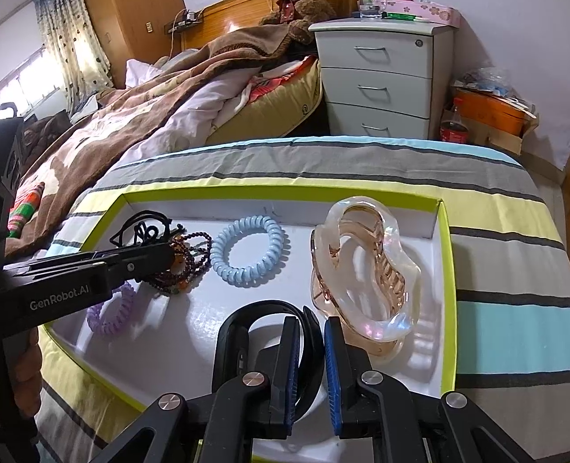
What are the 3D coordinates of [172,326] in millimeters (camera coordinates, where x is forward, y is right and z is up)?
(160, -75, -60)

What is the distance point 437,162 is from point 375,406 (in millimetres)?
223

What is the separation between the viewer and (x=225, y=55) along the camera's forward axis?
0.811 m

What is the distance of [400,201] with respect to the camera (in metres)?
0.155

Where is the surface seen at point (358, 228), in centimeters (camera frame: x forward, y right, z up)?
(16.0, 4.4, 0.2)

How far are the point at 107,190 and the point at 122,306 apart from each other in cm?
24.8

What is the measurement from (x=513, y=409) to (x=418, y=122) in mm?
868

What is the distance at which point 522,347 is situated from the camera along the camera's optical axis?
9.8cm

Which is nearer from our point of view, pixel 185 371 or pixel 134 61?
pixel 185 371

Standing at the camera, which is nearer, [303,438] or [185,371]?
[303,438]

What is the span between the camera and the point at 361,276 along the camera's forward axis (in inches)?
6.10

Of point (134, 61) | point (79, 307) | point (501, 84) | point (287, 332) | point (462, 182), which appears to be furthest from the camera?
point (134, 61)

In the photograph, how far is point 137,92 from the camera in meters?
1.159

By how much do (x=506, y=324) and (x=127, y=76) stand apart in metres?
2.264

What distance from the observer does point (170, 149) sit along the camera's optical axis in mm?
578

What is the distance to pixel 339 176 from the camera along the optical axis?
228 millimetres

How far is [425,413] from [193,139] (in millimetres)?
679

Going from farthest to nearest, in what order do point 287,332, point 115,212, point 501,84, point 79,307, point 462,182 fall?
point 501,84 → point 115,212 → point 462,182 → point 79,307 → point 287,332

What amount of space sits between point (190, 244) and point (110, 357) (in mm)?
107

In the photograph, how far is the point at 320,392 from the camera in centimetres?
11.6

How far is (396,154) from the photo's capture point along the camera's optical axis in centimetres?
23.4

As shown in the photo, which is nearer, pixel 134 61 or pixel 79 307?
pixel 79 307

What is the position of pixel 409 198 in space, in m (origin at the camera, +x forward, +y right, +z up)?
(0.151, 0.074, 0.021)
